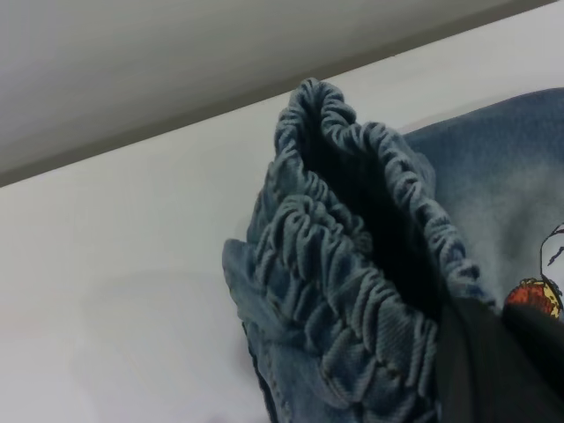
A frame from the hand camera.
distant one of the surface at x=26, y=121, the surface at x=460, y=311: the surface at x=26, y=121
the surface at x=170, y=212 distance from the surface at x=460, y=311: 24.9 cm
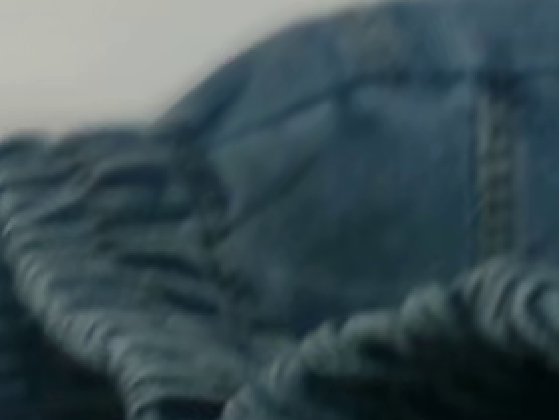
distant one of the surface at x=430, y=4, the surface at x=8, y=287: the surface at x=430, y=4
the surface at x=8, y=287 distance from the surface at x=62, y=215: 1.8 cm
